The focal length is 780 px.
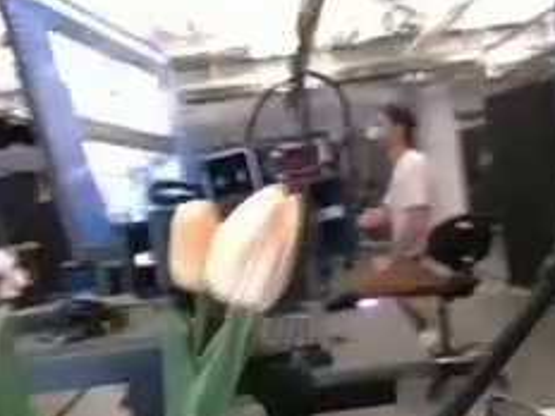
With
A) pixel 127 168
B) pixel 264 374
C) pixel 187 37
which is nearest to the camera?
pixel 264 374

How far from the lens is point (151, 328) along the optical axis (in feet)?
3.707

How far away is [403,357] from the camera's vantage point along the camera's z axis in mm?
1089

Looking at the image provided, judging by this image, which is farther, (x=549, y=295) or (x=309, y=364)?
(x=309, y=364)

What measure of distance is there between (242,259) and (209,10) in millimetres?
4620

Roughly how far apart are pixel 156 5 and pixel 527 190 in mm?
2559

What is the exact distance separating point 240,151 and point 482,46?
461.1 cm

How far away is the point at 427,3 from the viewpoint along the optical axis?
194.60 inches

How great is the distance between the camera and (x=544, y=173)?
492.7cm

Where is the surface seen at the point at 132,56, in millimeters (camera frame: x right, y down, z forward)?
(-269, -280, 1500)

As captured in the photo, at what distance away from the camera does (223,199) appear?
647mm

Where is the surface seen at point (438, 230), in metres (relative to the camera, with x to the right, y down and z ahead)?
(0.898, 0.131, 4.296)

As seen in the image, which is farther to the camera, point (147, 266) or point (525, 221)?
point (525, 221)

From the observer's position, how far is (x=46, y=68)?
1.119 meters

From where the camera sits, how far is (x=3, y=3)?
1.062m

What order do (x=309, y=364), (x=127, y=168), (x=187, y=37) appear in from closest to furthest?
(x=309, y=364)
(x=127, y=168)
(x=187, y=37)

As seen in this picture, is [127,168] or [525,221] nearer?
[127,168]

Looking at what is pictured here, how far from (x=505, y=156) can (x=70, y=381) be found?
172.38 inches

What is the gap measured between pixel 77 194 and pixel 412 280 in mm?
3477

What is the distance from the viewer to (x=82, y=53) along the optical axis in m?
1.265

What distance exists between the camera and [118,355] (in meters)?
1.052

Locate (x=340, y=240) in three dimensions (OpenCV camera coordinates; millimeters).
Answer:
(51, 27, 622)

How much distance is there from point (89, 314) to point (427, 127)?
406.6 centimetres
